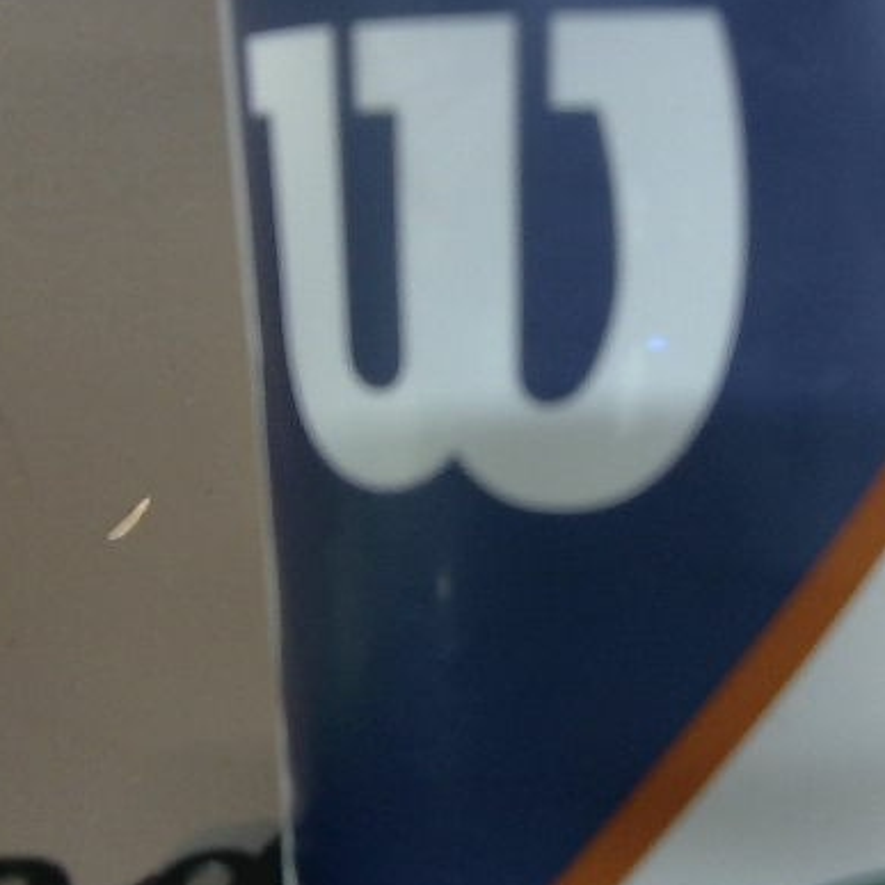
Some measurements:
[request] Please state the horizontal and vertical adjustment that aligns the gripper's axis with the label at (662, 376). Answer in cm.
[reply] right 1.1 cm; up 5.1 cm
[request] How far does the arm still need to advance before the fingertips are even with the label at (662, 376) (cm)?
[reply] approximately 3.1 cm
